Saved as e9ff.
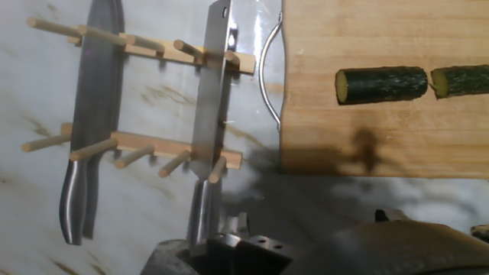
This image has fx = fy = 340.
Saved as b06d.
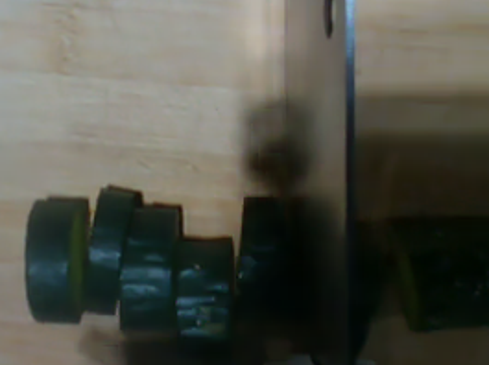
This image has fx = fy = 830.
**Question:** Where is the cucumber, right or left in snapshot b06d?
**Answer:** left

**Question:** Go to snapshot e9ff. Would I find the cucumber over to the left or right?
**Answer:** right

